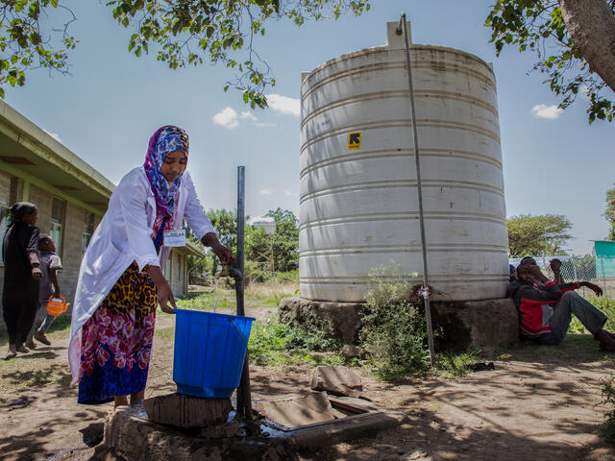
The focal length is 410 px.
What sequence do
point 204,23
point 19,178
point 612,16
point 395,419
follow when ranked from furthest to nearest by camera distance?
point 19,178 → point 204,23 → point 395,419 → point 612,16

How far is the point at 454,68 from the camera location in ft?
17.0

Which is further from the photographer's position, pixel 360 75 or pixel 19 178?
pixel 19 178

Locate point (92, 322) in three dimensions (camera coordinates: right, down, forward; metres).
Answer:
(-1.20, 0.51, 2.29)

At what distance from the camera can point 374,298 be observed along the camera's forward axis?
4.54 meters

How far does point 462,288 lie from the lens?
4789mm

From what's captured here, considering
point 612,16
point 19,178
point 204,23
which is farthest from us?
point 19,178

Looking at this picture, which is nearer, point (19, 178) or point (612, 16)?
point (612, 16)

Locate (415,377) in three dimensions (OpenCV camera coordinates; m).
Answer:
(1.03, 1.41, 3.91)

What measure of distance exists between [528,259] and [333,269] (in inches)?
101

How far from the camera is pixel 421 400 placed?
323cm

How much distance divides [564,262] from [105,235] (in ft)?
63.8

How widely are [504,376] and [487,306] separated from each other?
1113 millimetres

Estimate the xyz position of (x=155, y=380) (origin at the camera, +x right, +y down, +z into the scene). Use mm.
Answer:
(-1434, 1416, 3859)

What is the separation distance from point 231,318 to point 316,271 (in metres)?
3.54

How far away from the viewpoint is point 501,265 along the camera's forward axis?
17.2 ft

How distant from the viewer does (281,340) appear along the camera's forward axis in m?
5.33

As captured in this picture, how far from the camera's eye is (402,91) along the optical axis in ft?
16.5

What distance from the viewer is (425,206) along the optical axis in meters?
4.82

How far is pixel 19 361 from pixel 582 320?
630 cm

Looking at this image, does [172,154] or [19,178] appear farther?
[19,178]

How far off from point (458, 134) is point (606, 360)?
2.92 meters

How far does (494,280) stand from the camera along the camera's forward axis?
508 centimetres
